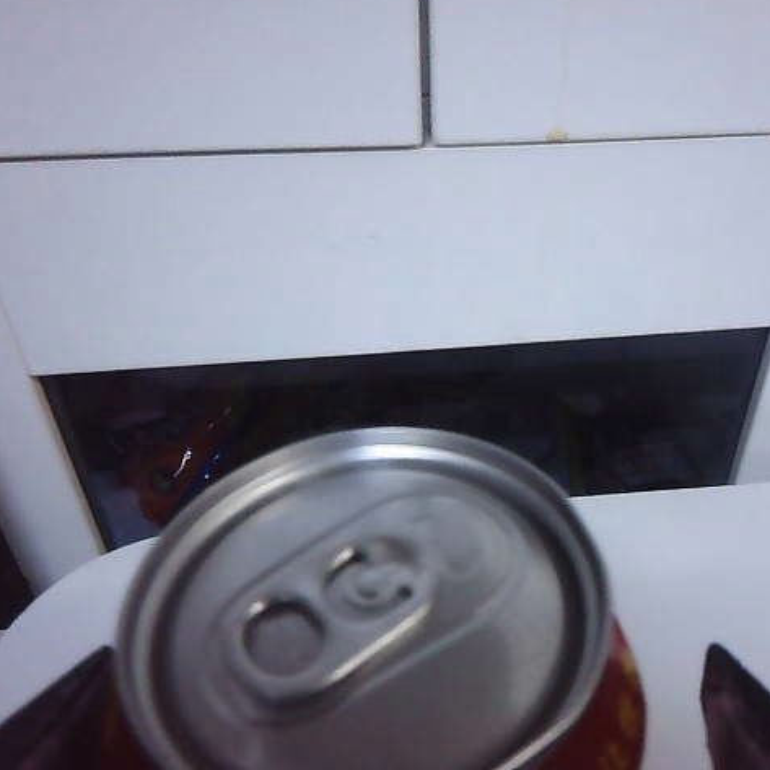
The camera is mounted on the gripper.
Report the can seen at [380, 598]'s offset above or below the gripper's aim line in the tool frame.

Up by 0.7 in.

